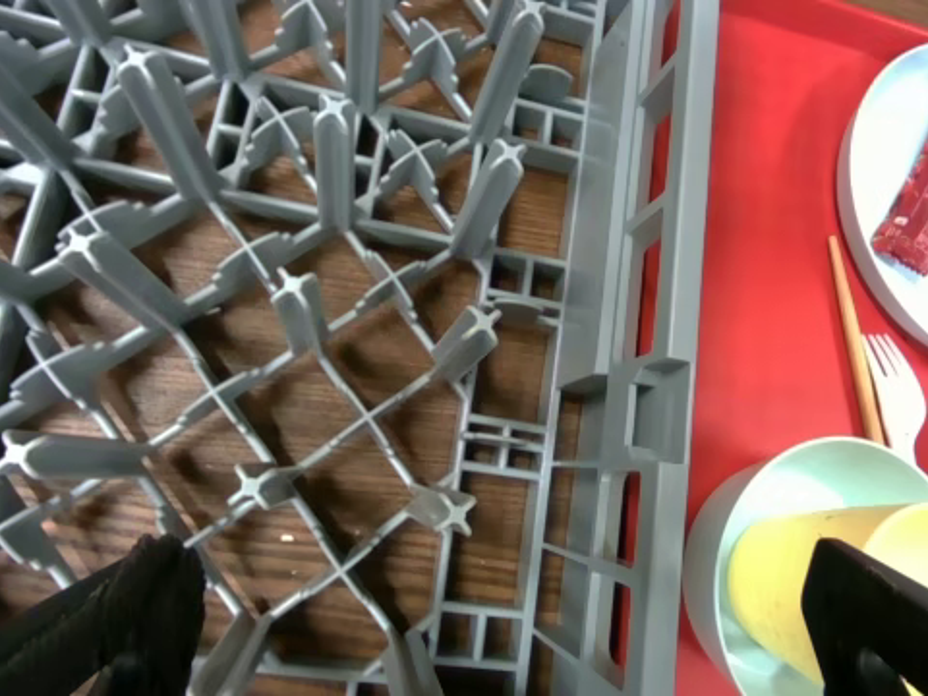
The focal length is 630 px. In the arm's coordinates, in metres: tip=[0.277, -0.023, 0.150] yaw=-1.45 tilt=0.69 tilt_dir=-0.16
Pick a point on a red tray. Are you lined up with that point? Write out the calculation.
Red tray: at (805, 49)
Where the gripper would land if lowered straight down: (434, 531)
Gap right in the image ≈ 0.205 m
Gap up in the image ≈ 0.246 m
Image right, in the arm's axes = (cos(yaw), sin(yaw)) = (cos(-1.45), sin(-1.45)) = (0.121, -0.993)
Image up, in the arm's axes = (-sin(yaw), cos(yaw)) = (0.993, 0.121)
Move = gap right × image right + gap up × image up = 0.205 × (0.121, -0.993) + 0.246 × (0.993, 0.121) = (0.269, -0.174) m
Goal = tip + move = (0.277, -0.023) + (0.269, -0.174) = (0.546, -0.197) m
Length of the move = √(0.269² + (-0.174)²) = 0.320 m
Lined up (within 0.02 m)? 0.320 ≥ 0.02, so no
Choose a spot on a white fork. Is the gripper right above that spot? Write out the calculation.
White fork: at (899, 395)
Where the gripper would land if lowered straight down: (434, 531)
Gap right in the image ≈ 0.236 m
Gap up in the image ≈ 0.056 m
Image right, in the arm's axes = (cos(yaw), sin(yaw)) = (cos(-1.45), sin(-1.45)) = (0.121, -0.993)
Image up, in the arm's axes = (-sin(yaw), cos(yaw)) = (0.993, 0.121)
Move = gap right × image right + gap up × image up = 0.236 × (0.121, -0.993) + 0.056 × (0.993, 0.121) = (0.084, -0.228) m
Goal = tip + move = (0.277, -0.023) + (0.084, -0.228) = (0.361, -0.251) m
Length of the move = √(0.084² + (-0.228)²) = 0.243 m
Lined up (within 0.02 m)? 0.243 ≥ 0.02, so no
